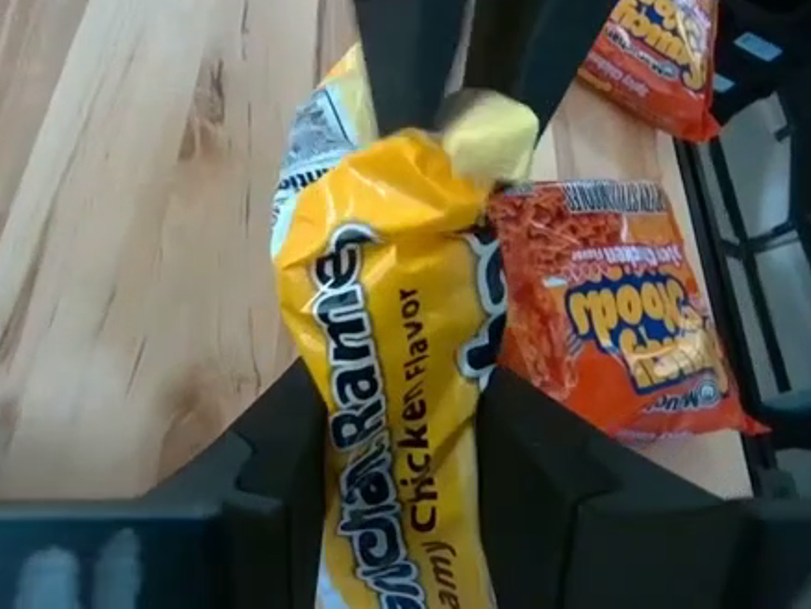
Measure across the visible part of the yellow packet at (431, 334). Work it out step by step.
Real size: about 2.8 cm
Edges: (301, 353), (502, 325)
Apparent size = sqrt((502 - 301)^2 + (353 - 325)^2) = 203 px
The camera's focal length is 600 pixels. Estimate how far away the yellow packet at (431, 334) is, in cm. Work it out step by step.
Depth = focal length * real size / apparent size = 600 * 2.8 / 203 = 8.3 cm
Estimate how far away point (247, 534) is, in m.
0.041
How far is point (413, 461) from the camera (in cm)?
8.5
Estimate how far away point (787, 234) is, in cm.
207.5
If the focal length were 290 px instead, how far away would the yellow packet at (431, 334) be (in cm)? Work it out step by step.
Depth = focal length * real size / apparent size = 290 * 2.8 / 203 = 4.0 cm
